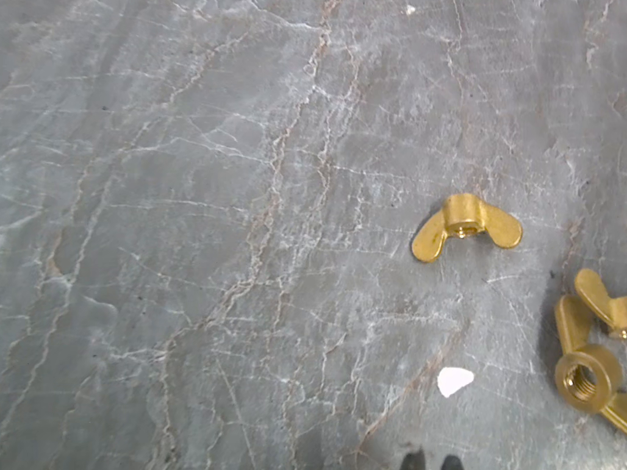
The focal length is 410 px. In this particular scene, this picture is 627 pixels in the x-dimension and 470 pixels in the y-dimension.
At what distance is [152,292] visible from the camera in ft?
0.53

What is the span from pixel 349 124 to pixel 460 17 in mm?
77

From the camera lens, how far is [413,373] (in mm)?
130

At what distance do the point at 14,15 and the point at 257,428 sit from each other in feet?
0.66

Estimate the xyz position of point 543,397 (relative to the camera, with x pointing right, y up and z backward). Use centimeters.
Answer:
(7.4, -5.0, -11.8)

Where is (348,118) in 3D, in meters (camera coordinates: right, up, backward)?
(0.016, 0.045, -0.173)

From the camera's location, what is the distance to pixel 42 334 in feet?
0.53

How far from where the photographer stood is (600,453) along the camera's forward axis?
108 millimetres

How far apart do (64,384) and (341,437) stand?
88 millimetres

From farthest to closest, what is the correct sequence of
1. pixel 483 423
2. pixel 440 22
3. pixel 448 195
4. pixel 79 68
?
1. pixel 79 68
2. pixel 440 22
3. pixel 448 195
4. pixel 483 423

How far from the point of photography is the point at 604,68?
15.8 centimetres

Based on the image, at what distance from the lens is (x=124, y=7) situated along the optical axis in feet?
0.71

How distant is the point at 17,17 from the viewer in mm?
222

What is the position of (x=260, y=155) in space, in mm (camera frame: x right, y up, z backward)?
(-18, 29, -173)

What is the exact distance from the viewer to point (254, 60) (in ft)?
0.63

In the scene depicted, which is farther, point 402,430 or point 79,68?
point 79,68

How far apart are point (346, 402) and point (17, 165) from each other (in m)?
0.15

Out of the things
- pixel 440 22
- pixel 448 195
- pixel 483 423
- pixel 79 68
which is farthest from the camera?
pixel 79 68

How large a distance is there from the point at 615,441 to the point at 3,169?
0.770 feet

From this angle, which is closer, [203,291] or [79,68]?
[203,291]

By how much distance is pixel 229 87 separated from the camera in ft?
0.62

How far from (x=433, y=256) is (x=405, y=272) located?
1.1cm
